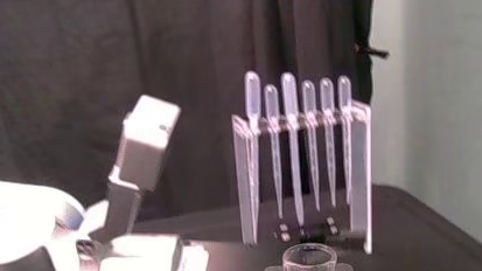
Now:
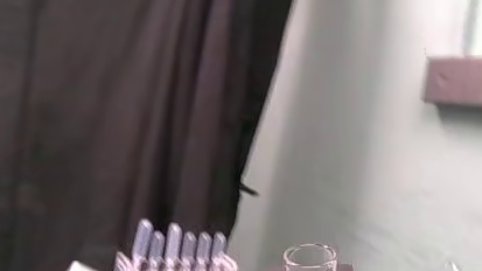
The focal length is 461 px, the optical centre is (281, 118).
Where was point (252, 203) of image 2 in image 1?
[385, 66]
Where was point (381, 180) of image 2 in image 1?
out of view
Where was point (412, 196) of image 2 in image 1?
out of view
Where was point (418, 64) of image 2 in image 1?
out of view
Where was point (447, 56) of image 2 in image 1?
out of view
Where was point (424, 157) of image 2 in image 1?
out of view
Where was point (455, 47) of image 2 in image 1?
out of view
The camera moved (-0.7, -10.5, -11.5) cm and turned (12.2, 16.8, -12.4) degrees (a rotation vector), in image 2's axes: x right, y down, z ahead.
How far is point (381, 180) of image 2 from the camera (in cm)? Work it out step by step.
Match in image 1: out of view, so can't triangulate
Depth ≈ 106.2 cm
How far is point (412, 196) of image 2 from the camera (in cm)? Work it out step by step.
Match in image 1: out of view, so can't triangulate
Depth ≈ 96.8 cm
